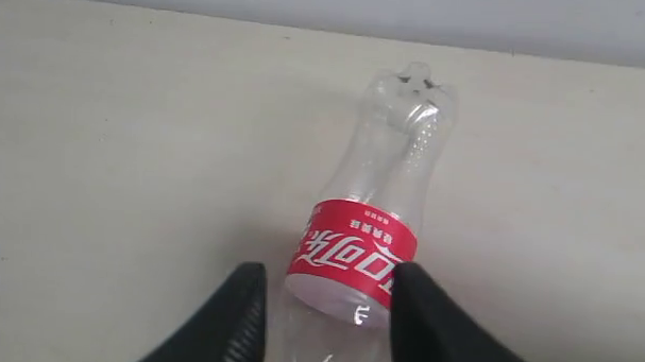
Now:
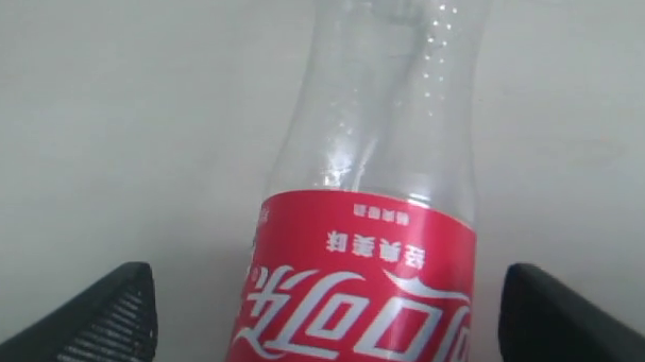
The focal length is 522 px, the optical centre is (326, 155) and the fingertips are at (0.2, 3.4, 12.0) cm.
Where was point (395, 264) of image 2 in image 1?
[378, 239]
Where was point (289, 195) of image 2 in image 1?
[333, 201]
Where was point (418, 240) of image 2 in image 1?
[390, 232]
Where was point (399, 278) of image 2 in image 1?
[379, 245]
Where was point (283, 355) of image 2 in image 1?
[322, 265]
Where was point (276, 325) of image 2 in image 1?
[321, 253]
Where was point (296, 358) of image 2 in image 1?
[329, 266]
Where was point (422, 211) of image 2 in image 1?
[395, 221]
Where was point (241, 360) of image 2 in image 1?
[300, 267]
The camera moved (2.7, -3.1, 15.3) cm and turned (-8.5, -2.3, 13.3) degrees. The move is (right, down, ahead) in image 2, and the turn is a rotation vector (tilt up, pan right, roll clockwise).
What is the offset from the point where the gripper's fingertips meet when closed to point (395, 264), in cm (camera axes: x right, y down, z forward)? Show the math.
In image 1: (378, 239)
Lens distortion: small
With the camera's turn undone = (378, 239) rotated by (8.5, 2.3, -13.3) degrees = (407, 145)
Shift in y = 145 − 264 = -119 px
Pixels from centre = 145 − 155 = -10 px
Depth = (focal length × move down − pixels from centre × move ahead) / shift = (522 × (-3.1) − (-10) × 15.3) / (-119) = (-1618.2 − (-153)) / (-119) = -1465.2 / (-119) = 12.3 cm
Right of the camera = (x − centre x) × depth / focal length = (395 − 326) × 12.3 / 522 = 1.6 cm
Down from the camera = (y − centre y) × depth / focal length = (264 − 155) × 12.3 / 522 = 2.6 cm
From the fingertips = (right, down, depth) − fingertips = (1.6, 2.6, 12.3) − (0.2, 3.4, 12.0) = (1.4, -0.8, 0.3) cm
Between the fingers? maybe
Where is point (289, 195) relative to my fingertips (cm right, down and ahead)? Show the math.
In image 1: (333, 201)
Lens distortion: small
With the camera's turn undone = (333, 201) rotated by (8.5, 2.3, -13.3) degrees = (355, 119)
Shift in y = 119 − 195 = -76 px
Pixels from centre = 119 − 155 = -36 px
Depth = (focal length × move down − pixels from centre × move ahead) / shift = (522 × (-3.1) − (-36) × 15.3) / (-76) = (-1618.2 − (-550.8)) / (-76) = -1067.4 / (-76) = 14.0 cm
Right of the camera = (x − centre x) × depth / focal length = (289 − 326) × 14.0 / 522 = -1.0 cm
Down from the camera = (y − centre y) × depth / focal length = (195 − 155) × 14.0 / 522 = 1.1 cm
From the fingertips = (right, down, depth) − fingertips = (-1.0, 1.1, 14.0) − (0.2, 3.4, 12.0) = (-1.2, -2.3, 2.0) cm
Between the fingers? no
